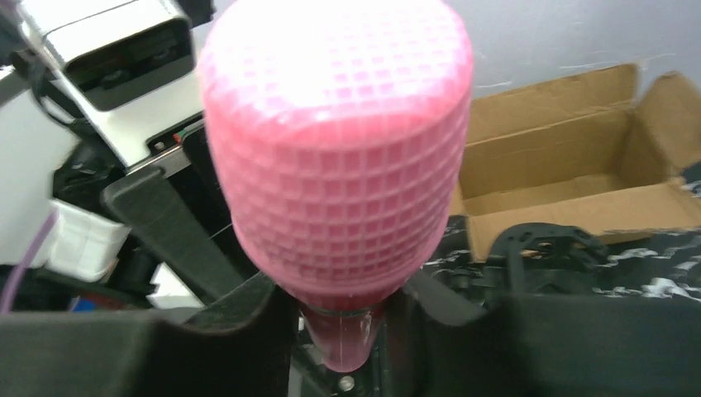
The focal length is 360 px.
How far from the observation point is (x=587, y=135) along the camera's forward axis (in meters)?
0.513

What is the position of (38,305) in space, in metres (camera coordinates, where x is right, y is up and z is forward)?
(-0.289, -0.096, 0.328)

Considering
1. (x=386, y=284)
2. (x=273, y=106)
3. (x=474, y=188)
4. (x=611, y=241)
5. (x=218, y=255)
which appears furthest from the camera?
(x=474, y=188)

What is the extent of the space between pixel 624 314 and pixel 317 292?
58 mm

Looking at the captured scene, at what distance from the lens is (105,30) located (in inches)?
4.38

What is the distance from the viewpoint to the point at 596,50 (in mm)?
535

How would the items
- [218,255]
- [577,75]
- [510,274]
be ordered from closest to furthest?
[218,255] < [510,274] < [577,75]

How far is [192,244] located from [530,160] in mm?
544

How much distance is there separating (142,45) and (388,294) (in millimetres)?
116

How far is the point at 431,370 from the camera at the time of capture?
0.207ft

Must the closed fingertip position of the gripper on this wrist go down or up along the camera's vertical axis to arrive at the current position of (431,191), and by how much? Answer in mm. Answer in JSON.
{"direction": "up", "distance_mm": 20}

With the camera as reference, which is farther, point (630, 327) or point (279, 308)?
point (279, 308)

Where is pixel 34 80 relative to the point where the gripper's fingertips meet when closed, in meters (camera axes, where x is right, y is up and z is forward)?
(-0.161, 0.082, 0.040)

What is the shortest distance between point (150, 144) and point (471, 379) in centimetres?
15.4

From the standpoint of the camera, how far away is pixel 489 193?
62.2 cm

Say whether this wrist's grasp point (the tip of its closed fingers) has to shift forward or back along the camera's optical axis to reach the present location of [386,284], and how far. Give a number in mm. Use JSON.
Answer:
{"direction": "back", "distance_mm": 68}

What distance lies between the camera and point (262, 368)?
0.230 feet

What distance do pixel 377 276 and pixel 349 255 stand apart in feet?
0.035

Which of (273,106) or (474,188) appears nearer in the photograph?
(273,106)

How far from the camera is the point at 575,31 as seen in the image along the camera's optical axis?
512mm

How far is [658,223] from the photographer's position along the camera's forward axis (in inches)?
14.51

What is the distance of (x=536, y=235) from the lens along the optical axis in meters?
0.269

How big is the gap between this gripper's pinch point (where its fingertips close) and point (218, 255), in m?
0.049

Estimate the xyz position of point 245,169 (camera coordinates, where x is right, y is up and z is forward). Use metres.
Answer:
(-0.018, 0.005, 0.060)

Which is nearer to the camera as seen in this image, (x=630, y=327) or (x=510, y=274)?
(x=630, y=327)

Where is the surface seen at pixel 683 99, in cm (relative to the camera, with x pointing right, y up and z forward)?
(38.2, 11.8, 40.8)

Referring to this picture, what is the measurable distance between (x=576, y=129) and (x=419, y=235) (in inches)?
21.35
